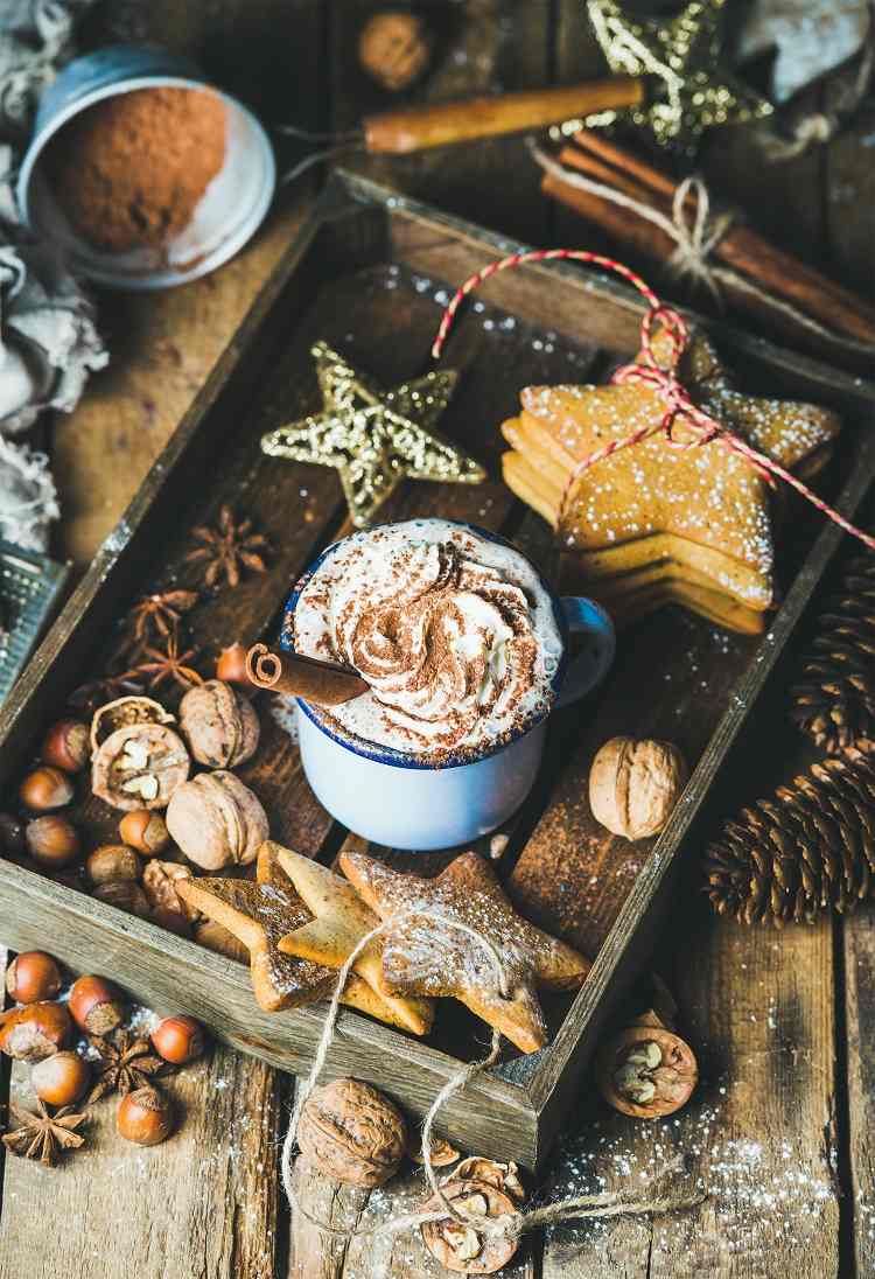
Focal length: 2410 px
width across the gingerbread star cookie at (x=662, y=474):
3.8 inches
estimated width of the blue enamel mug:
3.9 inches
the gingerbread star cookie at (x=662, y=474) observed depth:
30.2 inches
